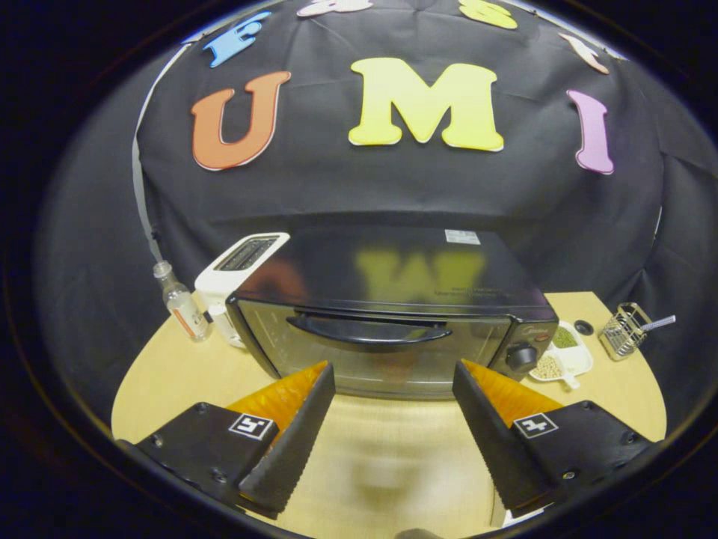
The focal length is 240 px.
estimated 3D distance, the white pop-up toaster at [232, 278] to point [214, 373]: 0.205 m
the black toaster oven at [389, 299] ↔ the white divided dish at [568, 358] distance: 0.364 m
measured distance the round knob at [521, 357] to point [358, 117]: 0.575 m
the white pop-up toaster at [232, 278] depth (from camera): 0.338 m
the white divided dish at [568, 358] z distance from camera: 0.267 m
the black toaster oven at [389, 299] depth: 0.214 m
